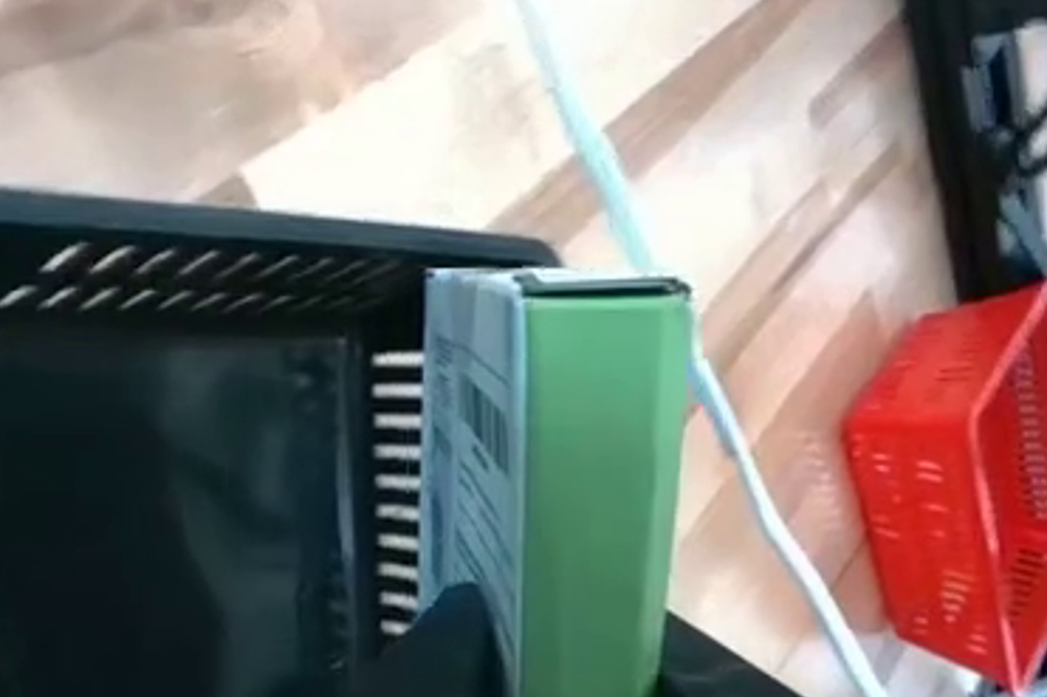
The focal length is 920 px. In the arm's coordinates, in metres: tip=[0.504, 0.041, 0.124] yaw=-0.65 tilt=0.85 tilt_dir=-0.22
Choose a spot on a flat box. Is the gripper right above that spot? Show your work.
Flat box: pixel (574, 562)
Going straight down, the gripper lands at: (143, 555)
Error right in the image ≈ -0.027 m (as if seen from straight overhead; perspective puts the point's pixel right of the landing spot)
Error up in the image ≈ 0.013 m
Image right, in the arm's axes = (cos(yaw), sin(yaw)) = (cos(-0.65), sin(-0.65)) = (0.796, -0.605)
Image up, in the arm's axes = (-sin(yaw), cos(yaw)) = (0.605, 0.796)
Move = error right · image right + error up · image up = -0.027 · (0.796, -0.605) + 0.013 · (0.605, 0.796) = (-0.014, 0.027) m
Goal = tip + move = (0.504, 0.041) + (-0.014, 0.027) = (0.490, 0.068) m
Distance to move = √((-0.014)² + 0.027²) = 0.030 m
Lined up (within 0.02 m)? 0.030 ≥ 0.02, so no
